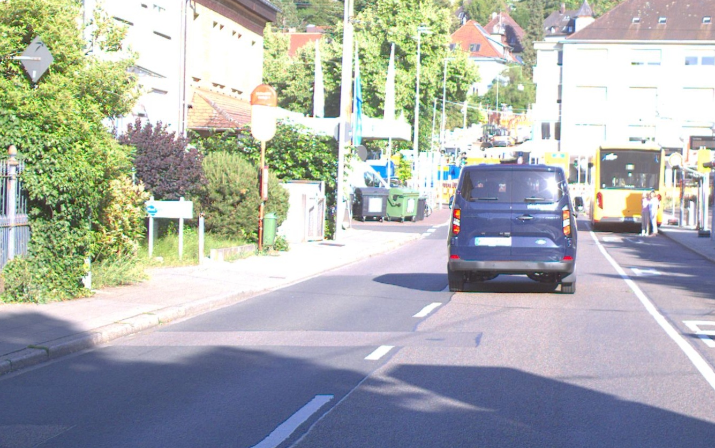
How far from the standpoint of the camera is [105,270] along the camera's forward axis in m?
23.0

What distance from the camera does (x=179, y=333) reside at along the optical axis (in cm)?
2042

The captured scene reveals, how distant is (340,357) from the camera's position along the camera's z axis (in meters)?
17.4

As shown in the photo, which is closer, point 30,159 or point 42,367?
point 42,367

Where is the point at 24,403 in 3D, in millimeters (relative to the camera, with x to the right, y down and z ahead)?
(-2482, 1325, 13741)

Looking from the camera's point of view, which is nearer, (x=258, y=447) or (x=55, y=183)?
(x=258, y=447)

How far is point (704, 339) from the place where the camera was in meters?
19.9

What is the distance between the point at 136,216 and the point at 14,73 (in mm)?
4443

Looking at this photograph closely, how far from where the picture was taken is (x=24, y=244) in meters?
21.7

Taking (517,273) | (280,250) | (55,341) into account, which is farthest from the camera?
(280,250)

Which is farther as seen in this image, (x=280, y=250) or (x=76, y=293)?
(x=280, y=250)

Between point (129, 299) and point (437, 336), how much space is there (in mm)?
5327

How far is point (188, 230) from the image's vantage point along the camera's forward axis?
39.6 m

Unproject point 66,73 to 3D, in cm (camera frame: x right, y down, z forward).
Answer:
(-363, -186, 2301)

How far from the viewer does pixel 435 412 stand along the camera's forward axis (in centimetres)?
1312

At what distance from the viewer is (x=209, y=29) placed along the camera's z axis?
178 ft

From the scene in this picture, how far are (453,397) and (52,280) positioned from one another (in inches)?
367

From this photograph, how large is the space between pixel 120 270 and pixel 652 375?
1168 centimetres

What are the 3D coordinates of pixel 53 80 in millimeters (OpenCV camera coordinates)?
(-3720, -1746, 22592)

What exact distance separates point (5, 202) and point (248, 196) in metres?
17.0

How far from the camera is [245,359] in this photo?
56.5 ft

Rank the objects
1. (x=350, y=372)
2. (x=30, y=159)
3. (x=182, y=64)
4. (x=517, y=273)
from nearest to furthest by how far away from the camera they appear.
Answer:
(x=350, y=372), (x=30, y=159), (x=517, y=273), (x=182, y=64)

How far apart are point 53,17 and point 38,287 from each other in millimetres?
3386
